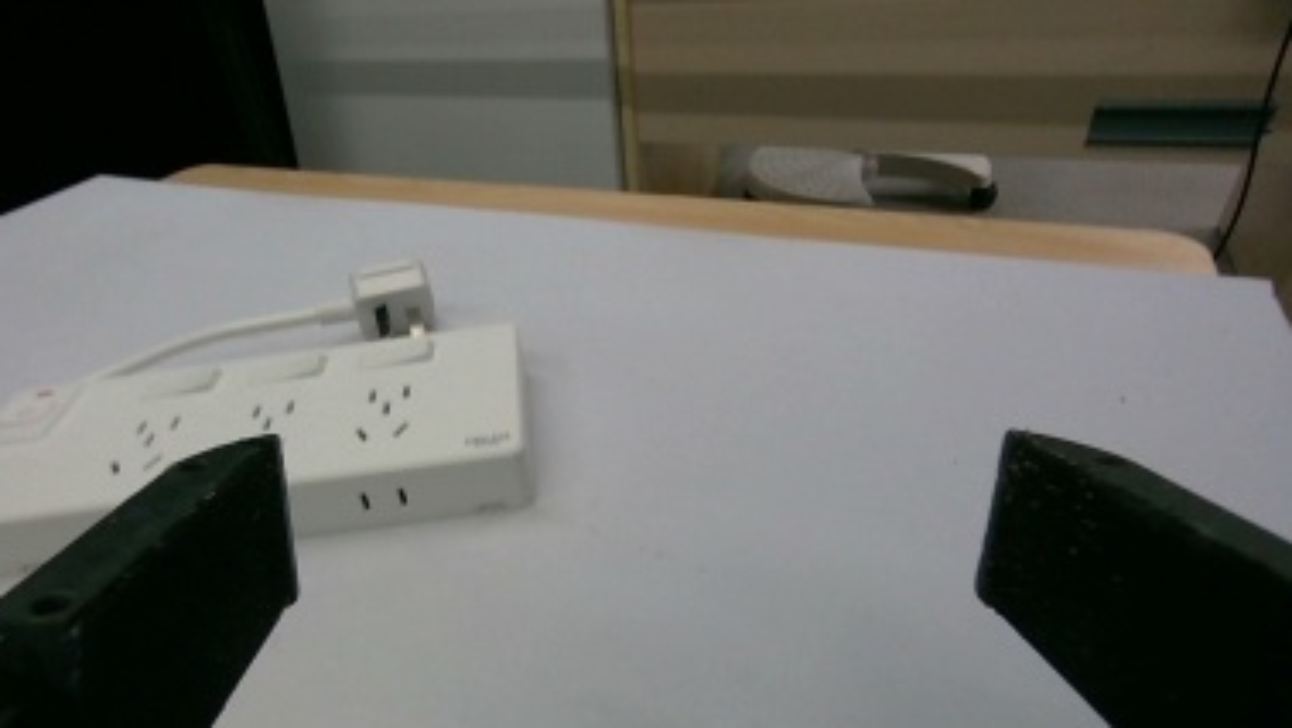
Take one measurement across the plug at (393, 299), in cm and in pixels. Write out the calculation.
Real size: about 3.4 cm
Endpoints: (357, 305), (432, 294)
Size in pixels = sqrt((432 - 357)^2 + (305 - 294)^2) = 76 px
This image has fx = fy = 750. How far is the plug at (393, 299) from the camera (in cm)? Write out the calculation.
Depth = focal length * real size / size in pixels = 750 * 3.4 / 76 = 33.6 cm
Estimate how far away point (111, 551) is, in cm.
6.7
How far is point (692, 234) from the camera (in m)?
0.42
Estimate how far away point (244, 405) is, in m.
0.28
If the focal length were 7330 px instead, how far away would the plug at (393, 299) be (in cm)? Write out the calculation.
Depth = focal length * real size / size in pixels = 7330 * 3.4 / 76 = 327.9 cm
